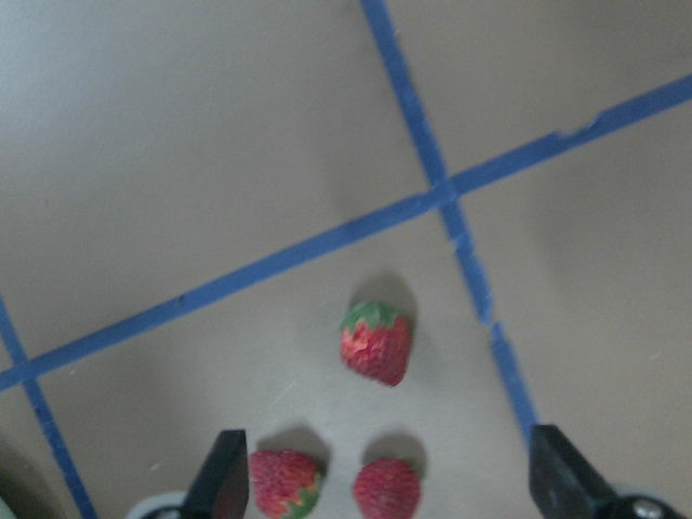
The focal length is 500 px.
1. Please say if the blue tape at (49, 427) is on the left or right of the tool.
Going by the photo, left.
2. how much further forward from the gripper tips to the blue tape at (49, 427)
Still 10.3 centimeters.
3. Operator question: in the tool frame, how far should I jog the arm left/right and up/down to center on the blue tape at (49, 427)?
Move 17.4 centimeters to the left and 4.3 centimeters down.
